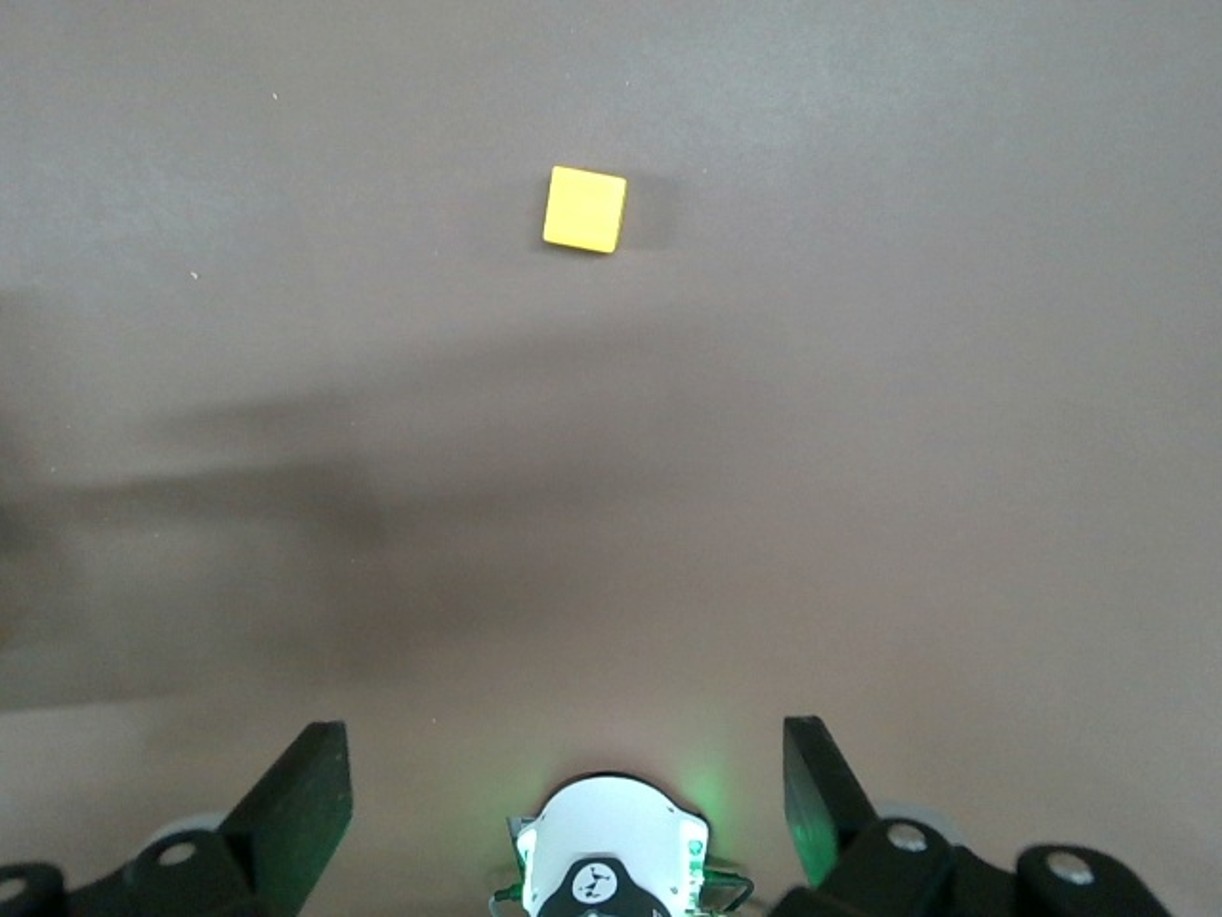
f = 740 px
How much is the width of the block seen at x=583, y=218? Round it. Best guess: 5 cm.
